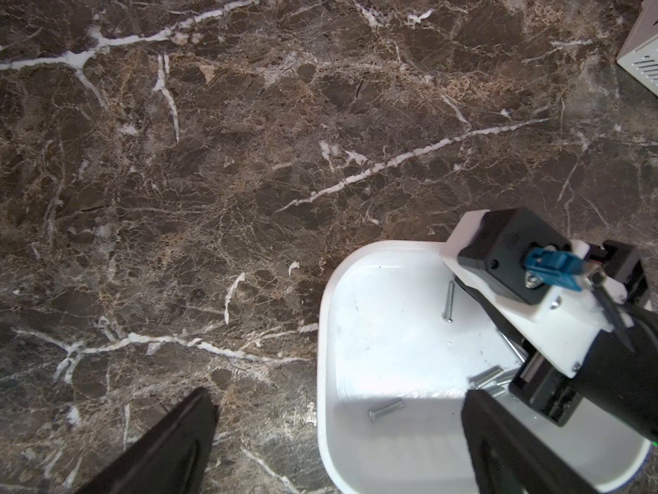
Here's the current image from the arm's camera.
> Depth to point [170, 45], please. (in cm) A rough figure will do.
24 centimeters.
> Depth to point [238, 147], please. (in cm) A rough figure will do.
24 centimeters.
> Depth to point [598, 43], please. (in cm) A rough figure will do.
27 centimeters.
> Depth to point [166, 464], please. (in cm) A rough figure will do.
7 centimeters.
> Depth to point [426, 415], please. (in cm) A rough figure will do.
24 centimeters.
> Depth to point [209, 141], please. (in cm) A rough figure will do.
24 centimeters.
